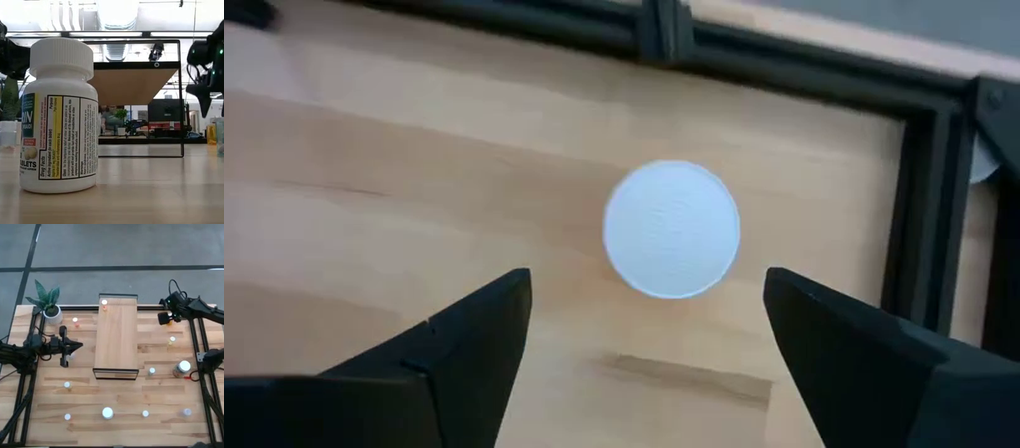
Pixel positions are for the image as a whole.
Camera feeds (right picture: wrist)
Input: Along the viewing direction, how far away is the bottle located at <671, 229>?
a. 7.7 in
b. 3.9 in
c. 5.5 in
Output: c
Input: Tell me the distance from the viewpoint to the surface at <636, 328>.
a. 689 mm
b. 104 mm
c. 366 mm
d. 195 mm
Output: d
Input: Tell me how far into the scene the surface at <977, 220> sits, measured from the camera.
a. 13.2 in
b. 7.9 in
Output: b
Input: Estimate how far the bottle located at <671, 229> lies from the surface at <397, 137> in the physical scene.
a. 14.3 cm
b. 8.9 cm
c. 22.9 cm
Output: a
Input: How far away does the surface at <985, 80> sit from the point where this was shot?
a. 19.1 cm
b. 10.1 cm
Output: a
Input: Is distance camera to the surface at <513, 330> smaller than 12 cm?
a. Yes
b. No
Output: a
